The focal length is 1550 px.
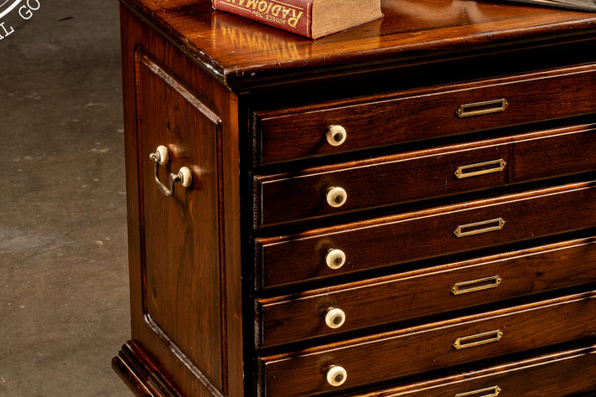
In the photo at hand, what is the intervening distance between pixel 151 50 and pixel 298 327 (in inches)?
23.6

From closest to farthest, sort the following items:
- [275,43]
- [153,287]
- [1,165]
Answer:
[275,43] < [153,287] < [1,165]

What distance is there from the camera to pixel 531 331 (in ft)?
9.63

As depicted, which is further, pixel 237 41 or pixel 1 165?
pixel 1 165

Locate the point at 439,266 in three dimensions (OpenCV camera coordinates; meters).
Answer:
(0.26, 0.12, 2.81)

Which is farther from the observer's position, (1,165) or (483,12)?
(1,165)

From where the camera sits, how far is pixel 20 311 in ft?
12.3

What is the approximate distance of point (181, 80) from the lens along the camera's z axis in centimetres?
280

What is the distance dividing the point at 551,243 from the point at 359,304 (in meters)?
0.40

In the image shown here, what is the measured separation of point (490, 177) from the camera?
9.10 feet

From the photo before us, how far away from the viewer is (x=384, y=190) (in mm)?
2701

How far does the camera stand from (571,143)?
2815 millimetres

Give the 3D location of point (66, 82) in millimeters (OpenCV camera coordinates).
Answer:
(-764, -384, 5182)

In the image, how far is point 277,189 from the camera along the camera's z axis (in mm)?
2617

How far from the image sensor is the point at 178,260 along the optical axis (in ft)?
9.81

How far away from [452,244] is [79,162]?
1.97 meters

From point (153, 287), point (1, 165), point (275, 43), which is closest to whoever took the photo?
point (275, 43)

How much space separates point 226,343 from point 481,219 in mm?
514

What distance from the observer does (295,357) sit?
2764 mm

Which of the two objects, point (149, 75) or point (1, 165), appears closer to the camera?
point (149, 75)

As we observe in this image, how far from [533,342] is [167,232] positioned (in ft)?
2.42

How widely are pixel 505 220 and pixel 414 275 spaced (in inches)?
7.8

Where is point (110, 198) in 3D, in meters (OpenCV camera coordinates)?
(-0.52, 0.00, 4.31)
